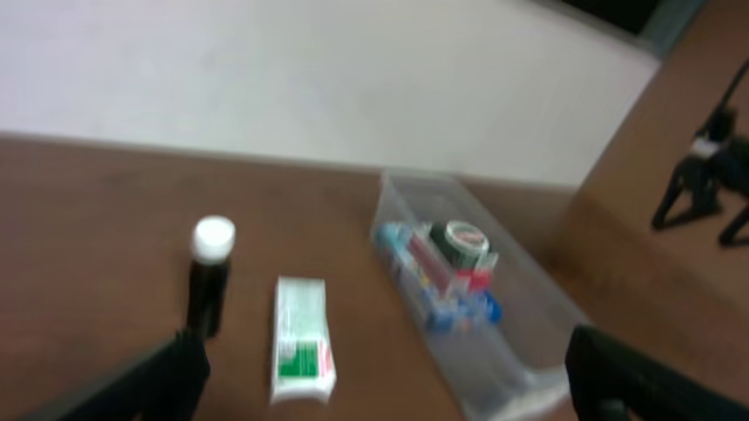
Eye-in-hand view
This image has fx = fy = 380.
Operator: If this photo were flipped top to bottom, which half would the part of the container at (x=500, y=361) appear in, left or right?
[1] right
[2] left
Robot: 1
Operator: Swinging the camera right or left: which one points it more away from the container at (x=500, y=361)?
[1] right
[2] left
Robot: 2
Operator: Which side of the white cap at (x=212, y=234) do I put my fingers on to slide it farther from the gripper, left or right, in the camera view?
[1] right
[2] left
Robot: 1
